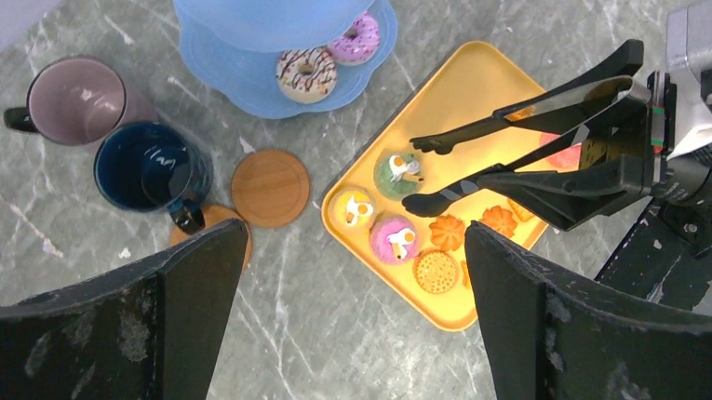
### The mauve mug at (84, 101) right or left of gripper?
left

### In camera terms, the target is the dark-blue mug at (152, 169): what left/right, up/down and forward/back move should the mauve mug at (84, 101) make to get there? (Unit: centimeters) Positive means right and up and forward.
+6.3, -7.2, +2.0

